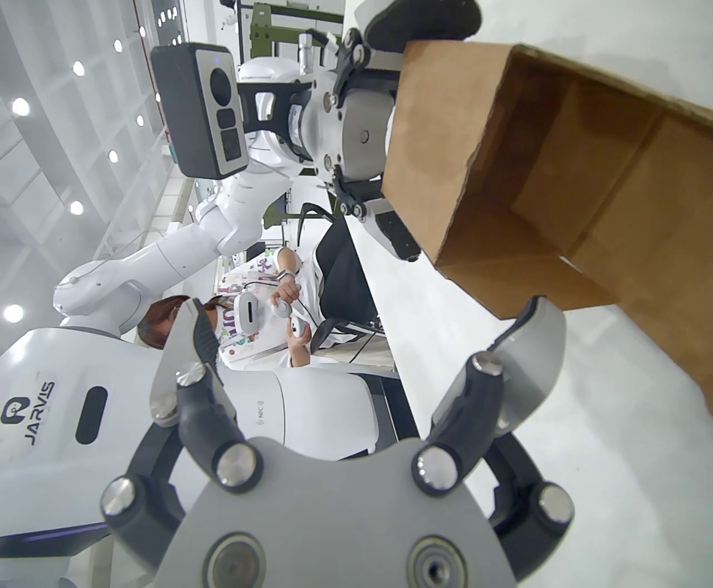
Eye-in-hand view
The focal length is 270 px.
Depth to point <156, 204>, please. The depth is 578.4 cm.
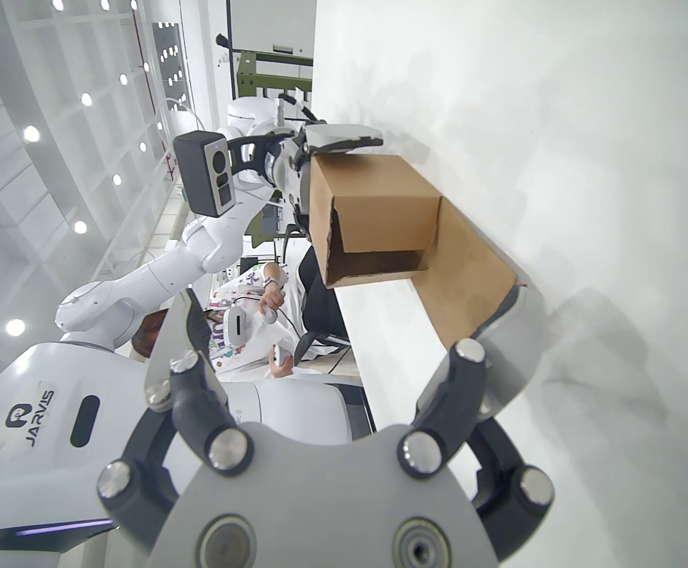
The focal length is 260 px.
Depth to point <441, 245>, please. The depth is 17.7 cm.
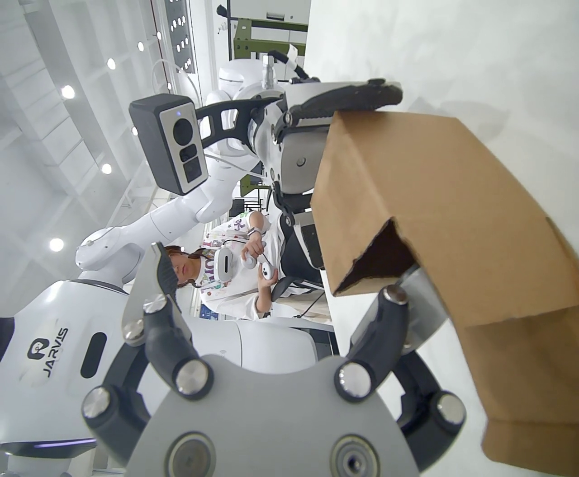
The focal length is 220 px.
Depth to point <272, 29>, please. The depth is 87.4 cm.
